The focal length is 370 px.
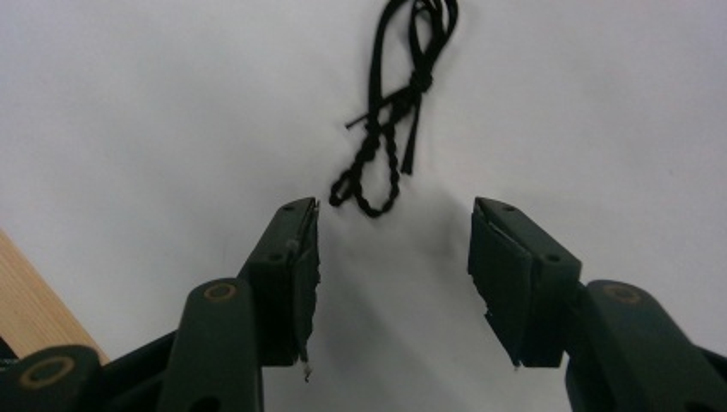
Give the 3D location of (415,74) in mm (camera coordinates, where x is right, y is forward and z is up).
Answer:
(17, 116, 41)

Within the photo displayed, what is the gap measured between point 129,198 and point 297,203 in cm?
7.3

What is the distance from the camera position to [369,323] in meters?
0.128

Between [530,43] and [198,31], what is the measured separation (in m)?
0.106

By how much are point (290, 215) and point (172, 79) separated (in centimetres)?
7.3

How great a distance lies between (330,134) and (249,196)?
0.034 m

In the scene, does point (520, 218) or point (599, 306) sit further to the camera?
point (520, 218)

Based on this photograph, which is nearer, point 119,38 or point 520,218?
point 520,218

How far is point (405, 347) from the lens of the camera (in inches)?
5.04

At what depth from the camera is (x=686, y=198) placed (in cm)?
11.5

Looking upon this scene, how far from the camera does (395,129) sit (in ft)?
0.390

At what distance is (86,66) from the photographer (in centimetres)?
12.5

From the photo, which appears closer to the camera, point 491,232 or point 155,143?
point 491,232

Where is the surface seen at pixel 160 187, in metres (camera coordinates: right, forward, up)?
(-0.070, 0.128, 0.006)

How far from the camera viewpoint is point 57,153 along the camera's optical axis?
129 millimetres

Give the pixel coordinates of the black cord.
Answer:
(395,110)

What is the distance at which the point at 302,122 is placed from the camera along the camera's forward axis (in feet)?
0.400

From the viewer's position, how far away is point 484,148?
118mm
